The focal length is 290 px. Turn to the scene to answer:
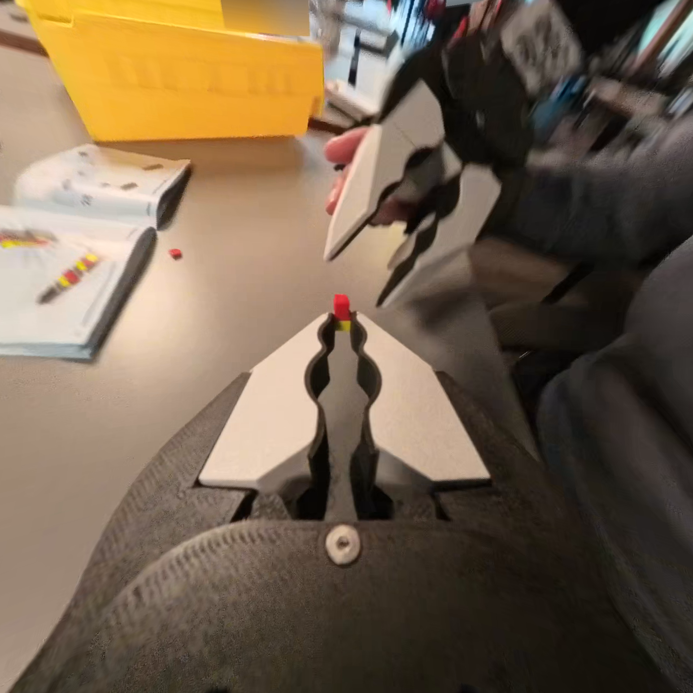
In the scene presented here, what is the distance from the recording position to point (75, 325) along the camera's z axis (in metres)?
0.18

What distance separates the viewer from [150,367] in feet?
0.60

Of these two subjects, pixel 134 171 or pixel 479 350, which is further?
pixel 134 171

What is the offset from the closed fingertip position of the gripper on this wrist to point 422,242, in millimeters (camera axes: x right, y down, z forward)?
(38, -37, -5)

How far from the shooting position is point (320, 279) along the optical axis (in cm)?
26.5

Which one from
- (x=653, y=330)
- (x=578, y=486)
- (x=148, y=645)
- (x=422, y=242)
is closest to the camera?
(x=148, y=645)

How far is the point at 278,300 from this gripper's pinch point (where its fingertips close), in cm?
10.6

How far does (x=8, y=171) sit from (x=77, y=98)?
0.10 meters

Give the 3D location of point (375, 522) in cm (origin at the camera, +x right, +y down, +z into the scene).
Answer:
(0.5, 3.2, 5.3)

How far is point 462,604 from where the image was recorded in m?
0.04

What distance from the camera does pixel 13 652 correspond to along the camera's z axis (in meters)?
0.11

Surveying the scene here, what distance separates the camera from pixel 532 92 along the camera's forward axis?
168mm

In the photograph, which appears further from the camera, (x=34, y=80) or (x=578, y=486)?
(x=34, y=80)

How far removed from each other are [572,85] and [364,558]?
17.044 feet

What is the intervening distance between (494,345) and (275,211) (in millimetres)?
261

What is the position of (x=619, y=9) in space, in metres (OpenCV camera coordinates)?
(0.114, -0.140, 0.121)

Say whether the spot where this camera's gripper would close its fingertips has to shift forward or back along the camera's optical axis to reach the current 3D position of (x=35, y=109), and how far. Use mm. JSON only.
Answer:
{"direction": "forward", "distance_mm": 181}

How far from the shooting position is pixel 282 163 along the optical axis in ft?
1.26

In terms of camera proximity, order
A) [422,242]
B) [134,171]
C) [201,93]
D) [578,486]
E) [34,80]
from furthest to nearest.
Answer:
1. [34,80]
2. [201,93]
3. [134,171]
4. [578,486]
5. [422,242]

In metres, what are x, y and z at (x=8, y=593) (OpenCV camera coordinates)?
(-0.135, 0.098, 0.116)

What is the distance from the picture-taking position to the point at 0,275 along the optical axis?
0.619 feet

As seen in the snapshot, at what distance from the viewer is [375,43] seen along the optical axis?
1064mm

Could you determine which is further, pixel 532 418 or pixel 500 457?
pixel 532 418

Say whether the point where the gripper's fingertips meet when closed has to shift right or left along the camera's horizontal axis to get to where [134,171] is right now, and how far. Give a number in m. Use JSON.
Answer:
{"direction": "left", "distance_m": 0.207}

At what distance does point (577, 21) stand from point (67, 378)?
316 mm

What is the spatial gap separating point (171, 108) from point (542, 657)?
0.48 meters

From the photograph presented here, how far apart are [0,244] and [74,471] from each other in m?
0.17
